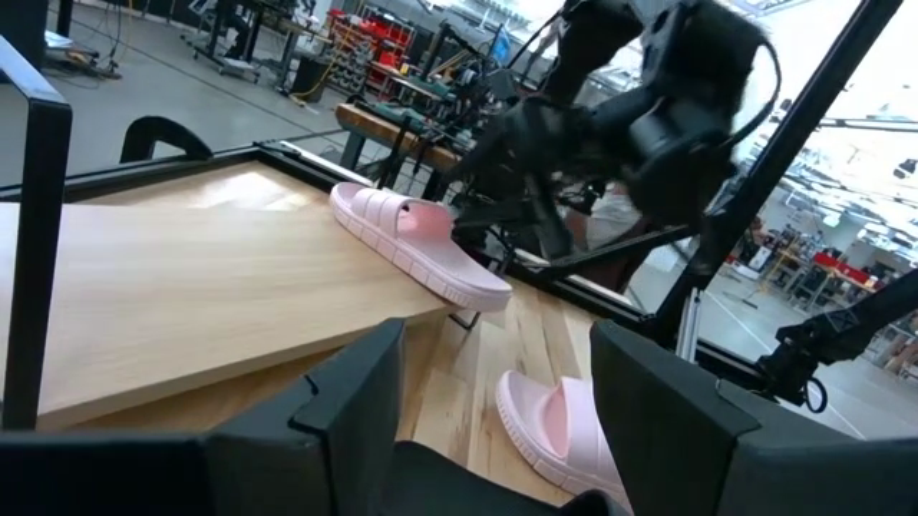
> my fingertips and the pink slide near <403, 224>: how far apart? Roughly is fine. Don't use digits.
thirty-nine centimetres
